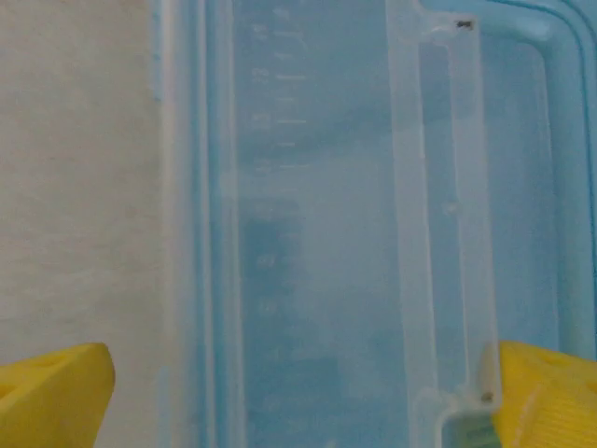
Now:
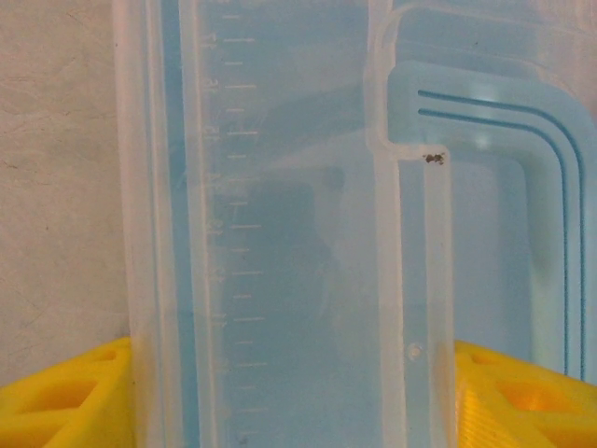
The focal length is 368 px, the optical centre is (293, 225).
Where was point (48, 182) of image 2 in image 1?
[95, 334]
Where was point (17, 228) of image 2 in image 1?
hidden
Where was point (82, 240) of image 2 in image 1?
[124, 389]
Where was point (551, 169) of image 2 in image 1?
out of view
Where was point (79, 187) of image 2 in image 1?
[123, 338]
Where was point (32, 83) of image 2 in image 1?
[85, 243]
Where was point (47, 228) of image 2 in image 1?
hidden
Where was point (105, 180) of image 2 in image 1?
[146, 331]
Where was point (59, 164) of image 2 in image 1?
[105, 317]
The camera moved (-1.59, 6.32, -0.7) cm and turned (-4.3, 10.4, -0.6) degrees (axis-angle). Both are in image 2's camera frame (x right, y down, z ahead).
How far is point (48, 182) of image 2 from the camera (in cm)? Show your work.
Match in image 1: (95, 334)
Lens distortion: small
Without the rotation = (95, 334) rotated by (4.3, -10.4, 0.6) degrees = (3, 314)
Disparity in y = 314 - 182 = 132 px
Pixels from centre = 314 - 225 = 89 px
Depth = (focal length * move down - pixels from centre * move ahead) / disparity = (368 * 6.32 - 89 * (-0.7)) / 132 = (2325.76 - (-62.3)) / 132 = 2388.06 / 132 = 18.1 cm
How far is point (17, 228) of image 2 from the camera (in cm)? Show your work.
Match in image 1: hidden, so can't triangulate
Estimated depth: about 17.4 cm
